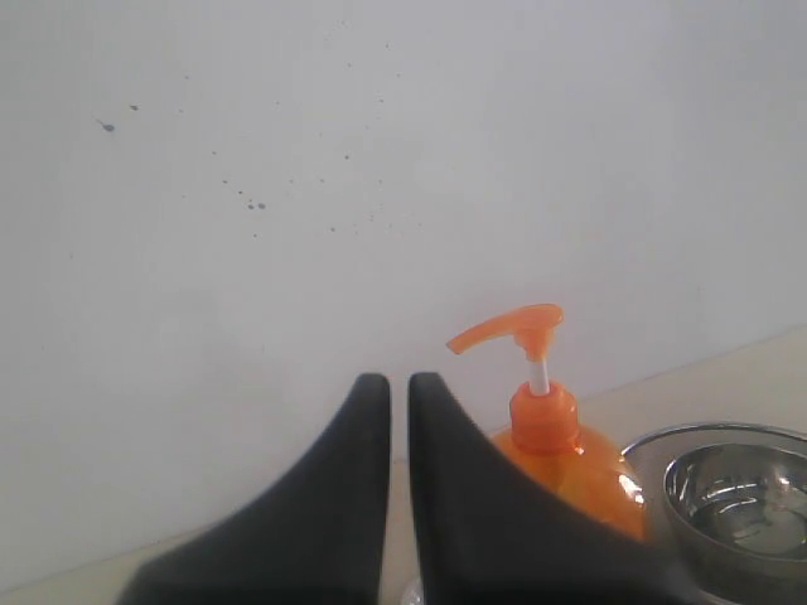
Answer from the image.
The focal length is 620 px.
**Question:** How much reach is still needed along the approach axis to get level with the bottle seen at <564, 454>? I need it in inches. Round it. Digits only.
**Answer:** 7

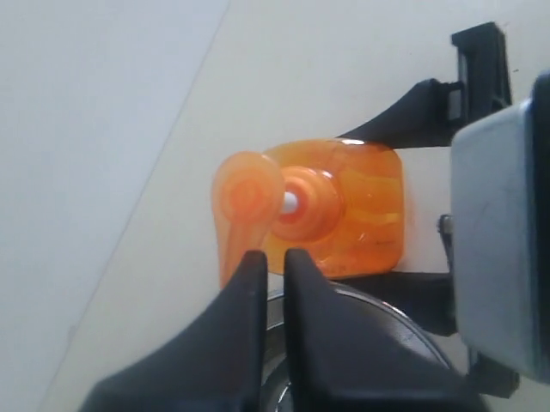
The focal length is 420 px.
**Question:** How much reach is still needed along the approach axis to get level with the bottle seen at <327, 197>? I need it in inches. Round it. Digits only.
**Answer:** 3

